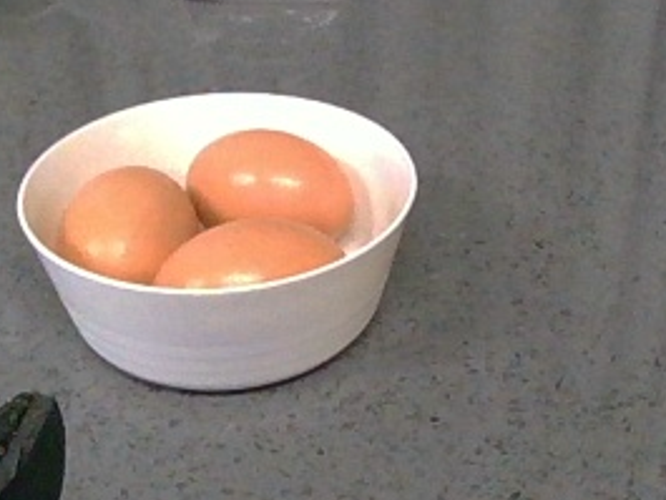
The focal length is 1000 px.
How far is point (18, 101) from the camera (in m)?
0.463
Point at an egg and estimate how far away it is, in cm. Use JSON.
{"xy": [275, 182], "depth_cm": 32.6}
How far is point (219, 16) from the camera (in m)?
0.563
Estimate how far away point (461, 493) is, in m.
0.260
